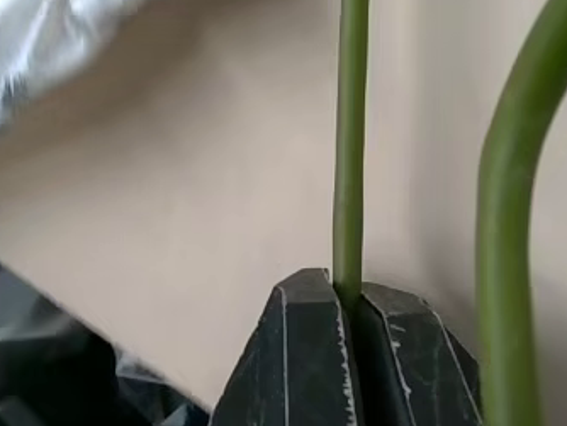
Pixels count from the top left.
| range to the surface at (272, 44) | 11.3 centimetres. |
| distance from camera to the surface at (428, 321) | 7.3 centimetres. |
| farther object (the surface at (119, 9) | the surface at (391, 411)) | The surface at (119, 9). |
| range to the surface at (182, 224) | 12.4 centimetres. |
